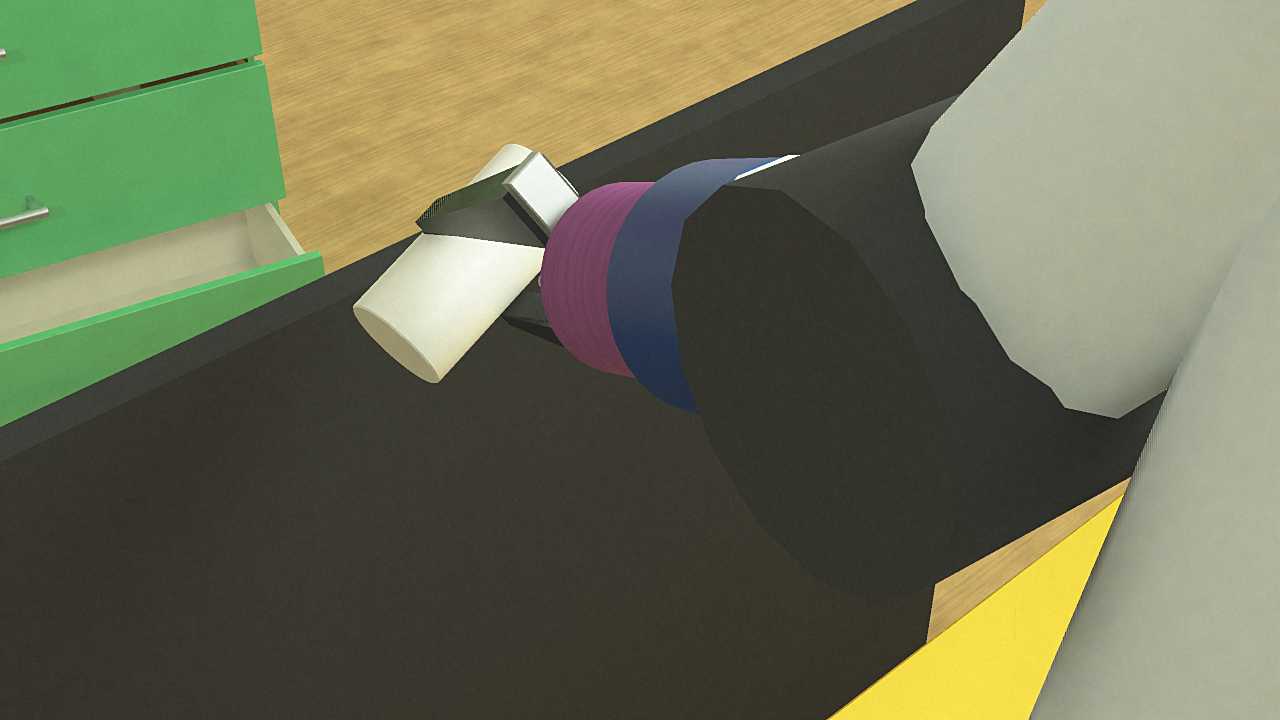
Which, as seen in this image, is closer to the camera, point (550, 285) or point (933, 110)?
point (933, 110)

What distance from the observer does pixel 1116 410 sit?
33.2cm

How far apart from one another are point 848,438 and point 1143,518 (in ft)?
0.202

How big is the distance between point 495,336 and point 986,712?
0.303 m

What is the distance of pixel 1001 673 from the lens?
0.838 m

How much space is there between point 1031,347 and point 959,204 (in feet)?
0.098

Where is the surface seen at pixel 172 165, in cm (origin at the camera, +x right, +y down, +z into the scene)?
(-46.0, -19.1, 165.3)

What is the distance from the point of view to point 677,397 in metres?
0.447

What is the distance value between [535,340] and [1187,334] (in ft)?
1.912

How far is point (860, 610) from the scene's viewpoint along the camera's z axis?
4.163 feet

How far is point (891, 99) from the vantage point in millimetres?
971

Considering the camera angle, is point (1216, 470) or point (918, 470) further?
point (918, 470)

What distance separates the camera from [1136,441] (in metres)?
0.346

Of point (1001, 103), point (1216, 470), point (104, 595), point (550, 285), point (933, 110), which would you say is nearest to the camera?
point (1216, 470)

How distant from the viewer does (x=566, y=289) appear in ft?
1.592

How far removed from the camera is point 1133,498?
0.312 m

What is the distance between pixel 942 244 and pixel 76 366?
4.663 feet

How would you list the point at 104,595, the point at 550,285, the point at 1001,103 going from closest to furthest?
the point at 1001,103
the point at 550,285
the point at 104,595

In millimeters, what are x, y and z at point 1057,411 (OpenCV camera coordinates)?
(81, 10, 326)

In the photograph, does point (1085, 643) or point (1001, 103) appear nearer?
point (1001, 103)

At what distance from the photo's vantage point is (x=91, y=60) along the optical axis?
155.2 centimetres

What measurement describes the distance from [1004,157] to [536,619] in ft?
2.362

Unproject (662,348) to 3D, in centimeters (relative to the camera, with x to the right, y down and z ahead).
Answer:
(0.6, -0.3, 43.1)
